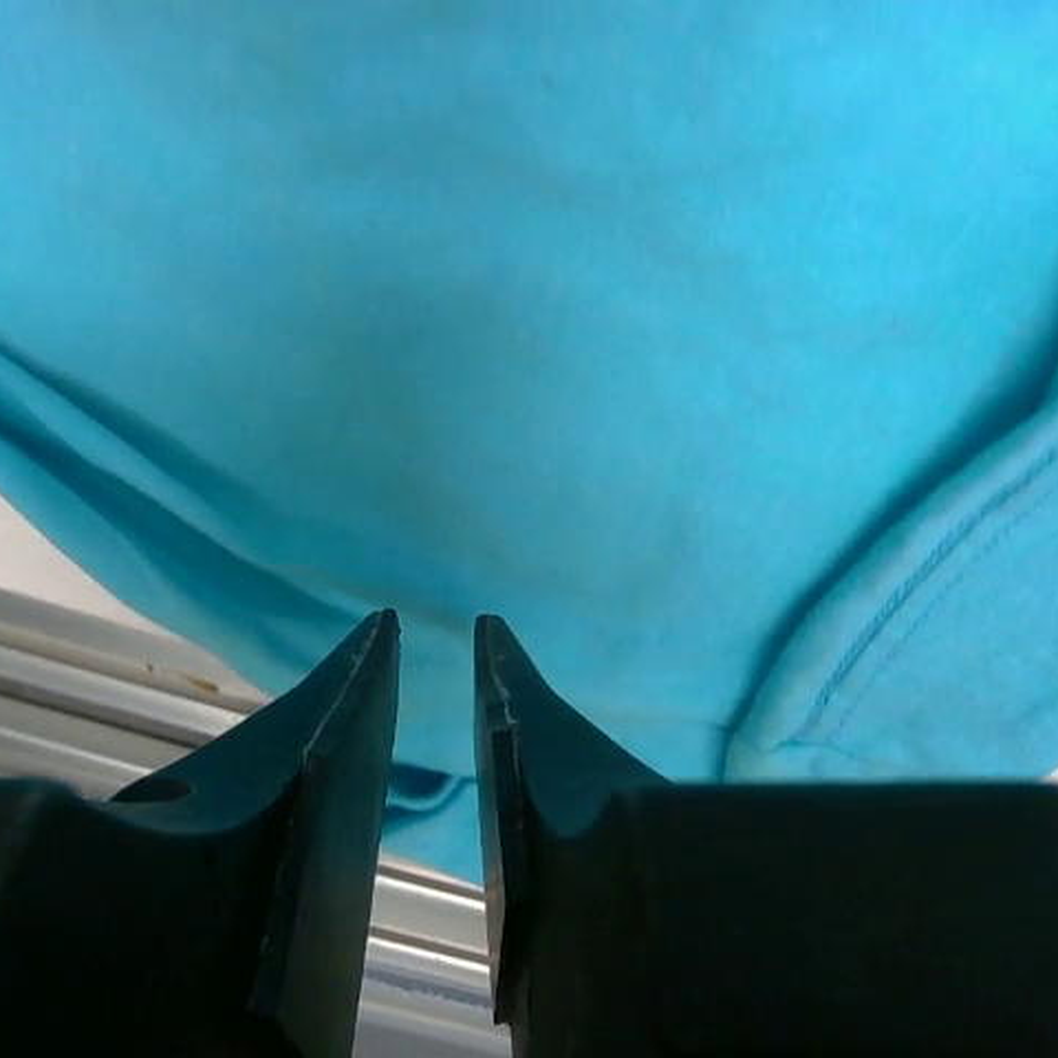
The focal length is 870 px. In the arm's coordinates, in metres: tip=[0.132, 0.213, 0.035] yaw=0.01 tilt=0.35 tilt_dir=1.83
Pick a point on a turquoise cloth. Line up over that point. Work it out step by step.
Turquoise cloth: pixel (713, 342)
Spot straight below the gripper: (448, 566)
Offset right in the image ~ 0.043 m
Offset up in the image ~ 0.047 m
Image right, in the arm's axes = (cos(yaw), sin(yaw)) = (cos(0.01), sin(0.01)) = (1.000, 0.010)
Image up, in the arm's axes = (-sin(yaw), cos(yaw)) = (-0.010, 1.000)
Move = offset right * image right + offset up * image up = 0.043 * (1.000, 0.010) + 0.047 * (-0.010, 1.000) = (0.043, 0.047) m
New position = tip + move = (0.132, 0.213) + (0.043, 0.047) = (0.175, 0.260) m
Length of the move = sqrt(0.043**2 + 0.047**2) = 0.064 m
Already lined up (within 0.02 m)? 0.064 >= 0.02, so no
